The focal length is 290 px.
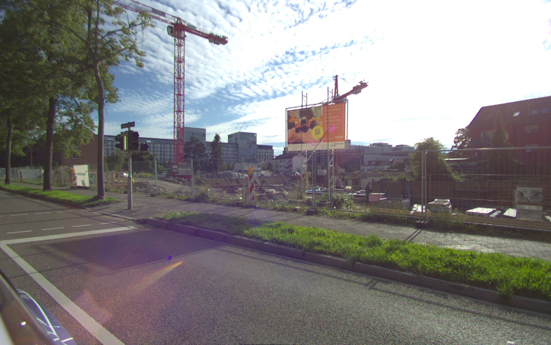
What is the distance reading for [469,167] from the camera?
1603 inches

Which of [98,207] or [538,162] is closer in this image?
[98,207]

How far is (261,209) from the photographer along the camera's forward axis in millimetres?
10872

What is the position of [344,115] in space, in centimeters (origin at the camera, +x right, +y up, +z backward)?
(307, 228, -1200)

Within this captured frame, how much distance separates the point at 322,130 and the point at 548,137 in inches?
1892

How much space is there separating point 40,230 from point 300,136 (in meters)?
9.87

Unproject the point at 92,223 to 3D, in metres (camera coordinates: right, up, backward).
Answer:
(-5.58, -1.59, -8.95)

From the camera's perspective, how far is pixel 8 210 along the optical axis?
11825 millimetres

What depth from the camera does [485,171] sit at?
39.2m

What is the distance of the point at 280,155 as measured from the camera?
35.1 feet

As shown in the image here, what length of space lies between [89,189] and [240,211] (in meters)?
18.1

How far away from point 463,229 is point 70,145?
25.2m

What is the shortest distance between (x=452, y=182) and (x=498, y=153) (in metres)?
6.00

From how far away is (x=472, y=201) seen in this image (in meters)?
35.3

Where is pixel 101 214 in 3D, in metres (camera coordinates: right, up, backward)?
(-6.52, -1.61, -10.97)

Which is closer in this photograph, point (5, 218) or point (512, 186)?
point (5, 218)

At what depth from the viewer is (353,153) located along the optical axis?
8876 millimetres

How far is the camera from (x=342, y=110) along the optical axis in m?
12.0

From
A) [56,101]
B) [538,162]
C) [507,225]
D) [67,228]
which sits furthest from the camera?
[538,162]

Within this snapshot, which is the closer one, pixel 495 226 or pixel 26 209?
pixel 495 226

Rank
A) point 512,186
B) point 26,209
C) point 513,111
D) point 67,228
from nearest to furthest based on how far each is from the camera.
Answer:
point 67,228
point 26,209
point 512,186
point 513,111

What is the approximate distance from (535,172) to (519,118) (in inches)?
602

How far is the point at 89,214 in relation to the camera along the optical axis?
35.4 feet
